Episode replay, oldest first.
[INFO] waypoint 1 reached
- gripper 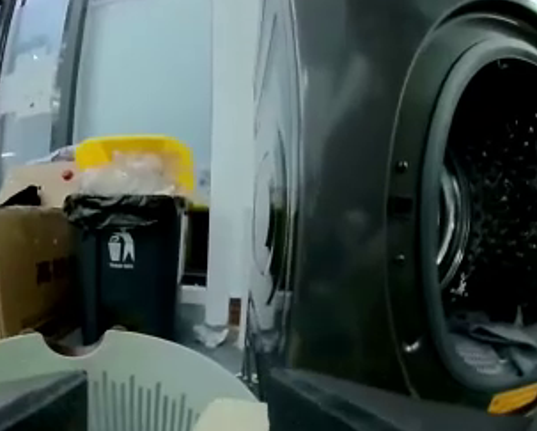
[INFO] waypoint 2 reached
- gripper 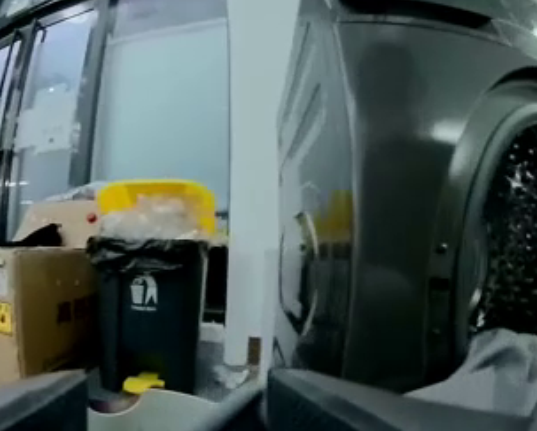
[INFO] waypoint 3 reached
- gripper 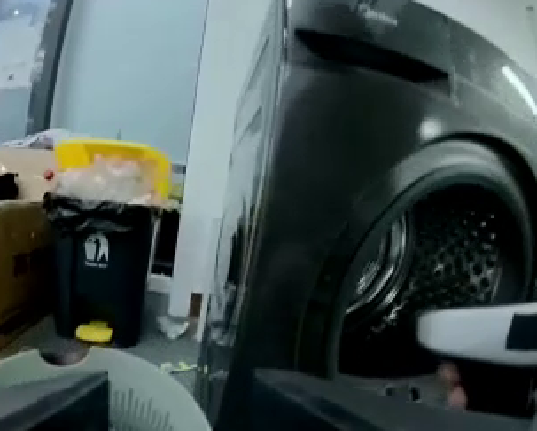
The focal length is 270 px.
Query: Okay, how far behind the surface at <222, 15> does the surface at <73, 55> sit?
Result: 168 millimetres
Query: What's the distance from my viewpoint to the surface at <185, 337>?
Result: 963 millimetres
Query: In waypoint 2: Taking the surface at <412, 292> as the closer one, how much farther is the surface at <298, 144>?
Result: 201 millimetres
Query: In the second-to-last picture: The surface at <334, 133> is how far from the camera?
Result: 263 millimetres
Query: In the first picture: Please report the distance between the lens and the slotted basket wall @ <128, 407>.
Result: 277 millimetres
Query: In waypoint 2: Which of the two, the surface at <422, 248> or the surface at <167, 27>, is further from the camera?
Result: The surface at <167, 27>
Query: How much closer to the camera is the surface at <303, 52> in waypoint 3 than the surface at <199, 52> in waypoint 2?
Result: 1304 millimetres
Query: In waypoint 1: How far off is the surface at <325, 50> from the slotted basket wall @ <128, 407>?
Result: 460 millimetres
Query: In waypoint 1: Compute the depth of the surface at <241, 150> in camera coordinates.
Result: 1062 millimetres
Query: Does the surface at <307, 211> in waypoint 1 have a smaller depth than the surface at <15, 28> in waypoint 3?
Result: Yes
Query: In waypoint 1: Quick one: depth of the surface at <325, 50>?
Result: 201 millimetres
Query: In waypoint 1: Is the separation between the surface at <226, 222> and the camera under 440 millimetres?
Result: No
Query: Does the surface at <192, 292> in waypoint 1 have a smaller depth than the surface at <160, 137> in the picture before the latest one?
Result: Yes
